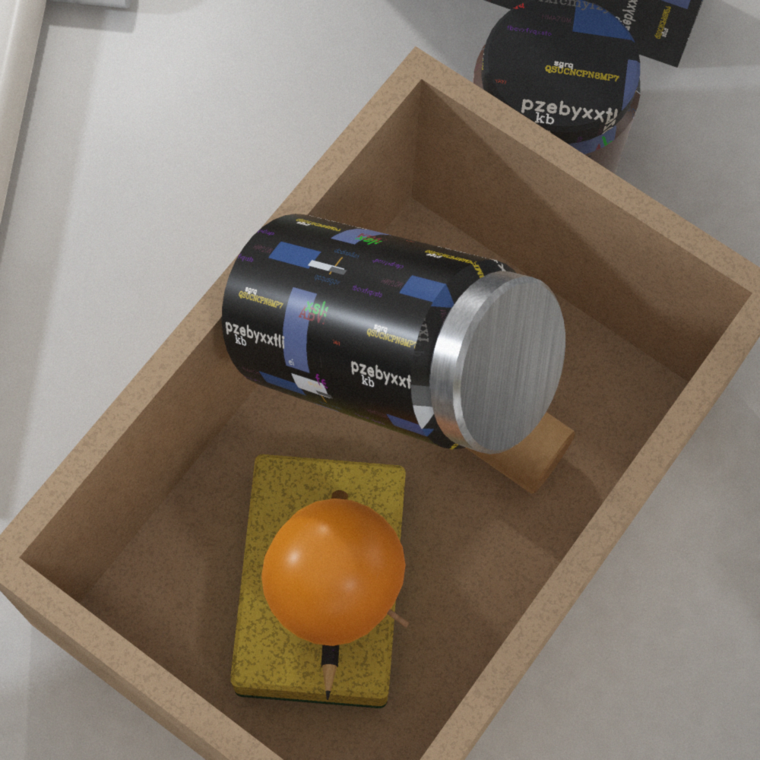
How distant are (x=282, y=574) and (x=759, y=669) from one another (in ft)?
0.800

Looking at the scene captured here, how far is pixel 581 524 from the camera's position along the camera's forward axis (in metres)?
0.763

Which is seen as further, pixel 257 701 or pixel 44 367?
pixel 44 367

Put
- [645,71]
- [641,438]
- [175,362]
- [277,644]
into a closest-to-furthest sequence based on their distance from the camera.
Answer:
[175,362], [277,644], [641,438], [645,71]

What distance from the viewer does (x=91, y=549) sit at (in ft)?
2.328

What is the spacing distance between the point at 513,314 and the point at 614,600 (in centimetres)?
21.1

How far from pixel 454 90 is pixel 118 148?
0.688 ft

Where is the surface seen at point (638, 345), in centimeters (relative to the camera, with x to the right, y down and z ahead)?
(12.9, -1.7, 79.3)

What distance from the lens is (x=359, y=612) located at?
25.55 inches

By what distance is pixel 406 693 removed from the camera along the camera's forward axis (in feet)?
2.405

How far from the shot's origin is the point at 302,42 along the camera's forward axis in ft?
2.813

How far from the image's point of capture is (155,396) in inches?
25.92

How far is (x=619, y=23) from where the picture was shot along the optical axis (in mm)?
750

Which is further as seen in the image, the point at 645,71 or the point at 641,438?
the point at 645,71

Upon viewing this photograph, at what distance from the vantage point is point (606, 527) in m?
0.642

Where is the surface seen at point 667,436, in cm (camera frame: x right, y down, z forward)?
(11.9, 2.3, 65.6)

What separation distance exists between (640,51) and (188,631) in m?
0.392
